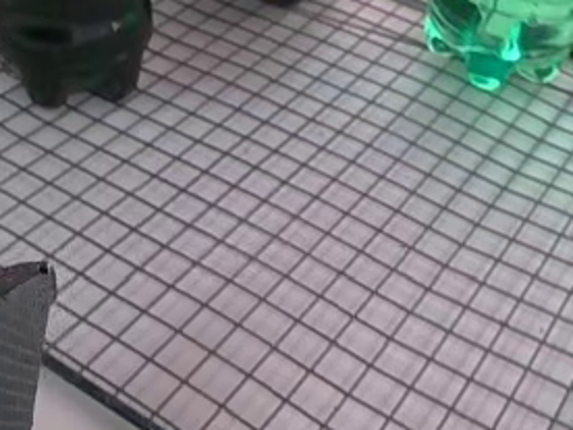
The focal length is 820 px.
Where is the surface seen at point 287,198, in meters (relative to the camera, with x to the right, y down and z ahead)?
(0.001, -0.006, 0.295)

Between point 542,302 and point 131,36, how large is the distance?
174 millimetres

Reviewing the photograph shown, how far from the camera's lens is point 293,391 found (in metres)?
0.236

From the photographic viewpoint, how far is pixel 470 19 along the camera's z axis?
1.074 ft

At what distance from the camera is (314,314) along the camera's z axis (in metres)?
0.257

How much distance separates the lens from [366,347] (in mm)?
250

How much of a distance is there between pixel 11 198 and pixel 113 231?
3.9 cm

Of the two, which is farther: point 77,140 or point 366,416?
point 77,140

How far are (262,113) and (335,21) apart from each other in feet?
0.261

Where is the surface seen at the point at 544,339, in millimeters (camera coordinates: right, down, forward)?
(82, 39, 260)

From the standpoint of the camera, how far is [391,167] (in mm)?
315

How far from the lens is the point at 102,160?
11.83 inches

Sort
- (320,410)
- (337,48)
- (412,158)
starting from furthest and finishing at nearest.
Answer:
(337,48) → (412,158) → (320,410)

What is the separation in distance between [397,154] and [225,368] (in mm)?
123

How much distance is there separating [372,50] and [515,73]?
0.064 m

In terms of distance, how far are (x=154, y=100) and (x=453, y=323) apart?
150mm

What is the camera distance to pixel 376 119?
0.337m

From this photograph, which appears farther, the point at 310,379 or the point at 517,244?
the point at 517,244

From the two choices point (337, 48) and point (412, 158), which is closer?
point (412, 158)

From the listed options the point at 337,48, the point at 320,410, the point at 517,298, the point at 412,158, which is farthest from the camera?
the point at 337,48

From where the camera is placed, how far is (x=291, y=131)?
12.79 inches

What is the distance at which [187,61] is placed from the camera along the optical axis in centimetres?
35.3

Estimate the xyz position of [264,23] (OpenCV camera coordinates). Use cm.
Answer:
(-1.0, -8.7, 37.8)
